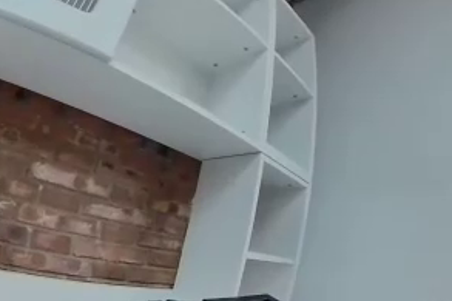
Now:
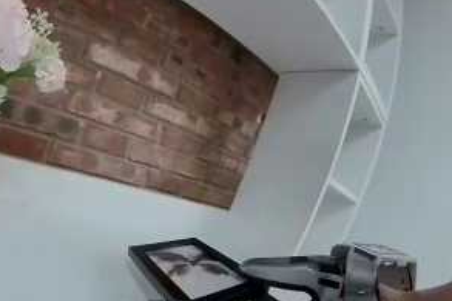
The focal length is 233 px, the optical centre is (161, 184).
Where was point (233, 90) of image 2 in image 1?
[164, 180]
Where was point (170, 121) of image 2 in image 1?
[108, 217]
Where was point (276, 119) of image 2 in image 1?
[202, 201]
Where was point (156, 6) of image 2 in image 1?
[86, 123]
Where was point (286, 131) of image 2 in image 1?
[209, 214]
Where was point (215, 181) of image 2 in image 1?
[159, 262]
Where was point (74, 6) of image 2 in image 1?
[16, 133]
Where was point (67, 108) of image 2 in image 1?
[16, 218]
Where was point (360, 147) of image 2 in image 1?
[290, 210]
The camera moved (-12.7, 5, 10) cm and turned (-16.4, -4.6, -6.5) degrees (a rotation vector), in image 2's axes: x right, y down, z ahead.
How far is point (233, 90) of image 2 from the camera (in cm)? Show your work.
Same point in image 1: (164, 180)
Lens distortion: too large to triangulate
Estimated depth: about 64.2 cm
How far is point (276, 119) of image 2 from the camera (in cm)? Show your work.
Same point in image 1: (202, 201)
Lens distortion: too large to triangulate
Estimated depth: about 57.4 cm
